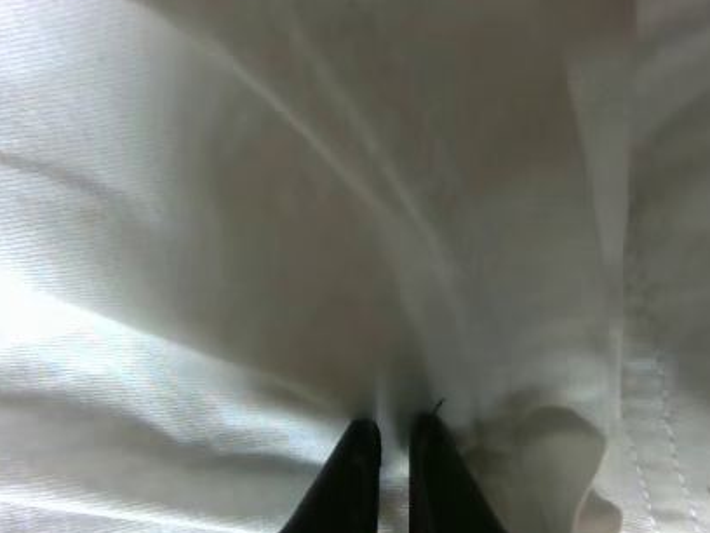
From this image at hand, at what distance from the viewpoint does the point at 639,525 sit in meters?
0.10

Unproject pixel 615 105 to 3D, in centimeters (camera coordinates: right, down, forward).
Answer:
(3.4, -2.1, 7.0)

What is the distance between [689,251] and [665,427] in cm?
3.0

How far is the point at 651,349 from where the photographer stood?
8.2 centimetres

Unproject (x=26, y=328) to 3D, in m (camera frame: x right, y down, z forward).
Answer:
(-0.057, 0.011, 0.102)

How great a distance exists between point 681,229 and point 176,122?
2.84 inches

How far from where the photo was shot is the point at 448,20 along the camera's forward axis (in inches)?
2.76

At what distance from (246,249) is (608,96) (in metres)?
0.06

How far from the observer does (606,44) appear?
6.7 cm

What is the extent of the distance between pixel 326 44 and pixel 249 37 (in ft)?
0.03

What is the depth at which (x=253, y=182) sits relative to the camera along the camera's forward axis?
84 millimetres

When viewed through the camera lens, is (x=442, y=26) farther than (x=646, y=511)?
No

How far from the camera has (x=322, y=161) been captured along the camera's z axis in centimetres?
8.0

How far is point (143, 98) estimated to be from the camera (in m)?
0.08

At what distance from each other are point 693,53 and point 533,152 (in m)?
0.02

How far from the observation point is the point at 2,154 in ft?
0.29

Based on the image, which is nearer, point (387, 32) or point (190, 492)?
point (387, 32)

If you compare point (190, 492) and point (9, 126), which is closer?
point (9, 126)

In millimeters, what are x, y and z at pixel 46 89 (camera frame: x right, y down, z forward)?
(-44, -25, 83)

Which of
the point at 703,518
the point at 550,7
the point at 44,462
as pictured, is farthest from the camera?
the point at 44,462

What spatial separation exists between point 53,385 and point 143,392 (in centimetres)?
1.8

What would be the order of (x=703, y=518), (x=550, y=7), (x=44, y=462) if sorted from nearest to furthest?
(x=550, y=7) → (x=703, y=518) → (x=44, y=462)

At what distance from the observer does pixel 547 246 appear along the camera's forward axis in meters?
0.08
